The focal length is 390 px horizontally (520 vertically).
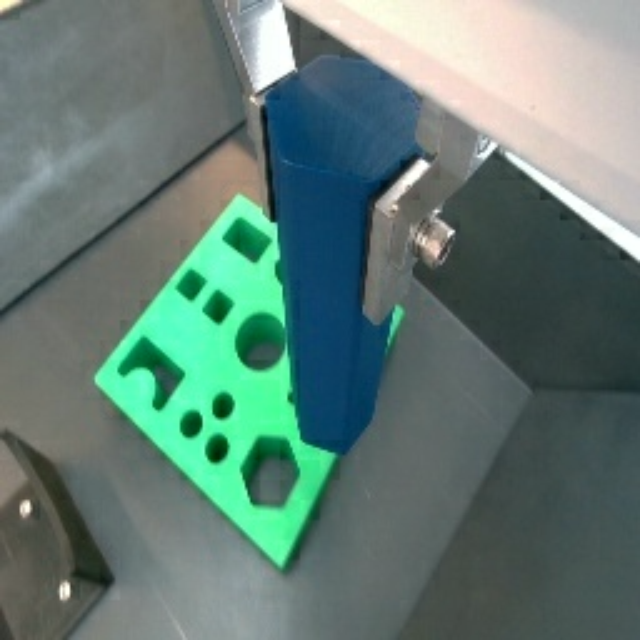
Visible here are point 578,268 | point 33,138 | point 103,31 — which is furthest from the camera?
point 103,31

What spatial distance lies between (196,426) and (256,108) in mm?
303

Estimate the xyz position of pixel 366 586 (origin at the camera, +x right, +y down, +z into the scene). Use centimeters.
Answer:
(5.0, 18.6, 36.1)

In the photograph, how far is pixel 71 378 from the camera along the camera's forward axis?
43.5 centimetres

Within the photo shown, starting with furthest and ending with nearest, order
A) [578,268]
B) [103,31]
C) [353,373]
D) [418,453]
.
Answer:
[103,31] → [418,453] → [578,268] → [353,373]

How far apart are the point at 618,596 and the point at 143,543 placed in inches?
15.31

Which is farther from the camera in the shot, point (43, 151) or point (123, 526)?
point (43, 151)

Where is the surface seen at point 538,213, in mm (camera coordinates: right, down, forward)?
(215, -76, 368)

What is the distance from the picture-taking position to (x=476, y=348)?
0.463 metres

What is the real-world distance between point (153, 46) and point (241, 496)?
0.472 meters

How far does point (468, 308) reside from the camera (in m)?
0.462

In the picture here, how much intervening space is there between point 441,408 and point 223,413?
0.236 meters

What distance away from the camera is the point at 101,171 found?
509 mm

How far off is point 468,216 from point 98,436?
433 millimetres

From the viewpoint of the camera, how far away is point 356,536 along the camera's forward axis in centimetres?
37.8

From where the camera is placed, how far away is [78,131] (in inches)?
19.44

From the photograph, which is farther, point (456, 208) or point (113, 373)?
point (456, 208)

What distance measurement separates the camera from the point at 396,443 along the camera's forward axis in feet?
1.362

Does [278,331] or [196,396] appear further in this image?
[278,331]

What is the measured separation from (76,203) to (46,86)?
109 mm

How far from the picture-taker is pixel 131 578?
1.176 feet

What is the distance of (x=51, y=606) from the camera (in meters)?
0.343

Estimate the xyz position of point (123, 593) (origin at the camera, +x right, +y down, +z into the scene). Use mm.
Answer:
(-173, 188, 354)
